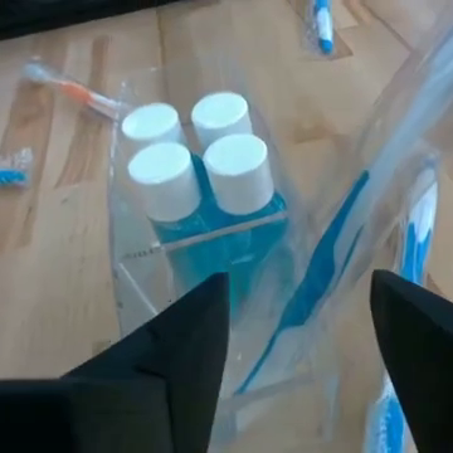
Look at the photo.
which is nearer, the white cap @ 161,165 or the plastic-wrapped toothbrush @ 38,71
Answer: white cap
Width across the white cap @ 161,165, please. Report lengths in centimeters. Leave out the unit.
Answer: 2.1
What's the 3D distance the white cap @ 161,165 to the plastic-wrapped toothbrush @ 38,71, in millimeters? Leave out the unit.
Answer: 337
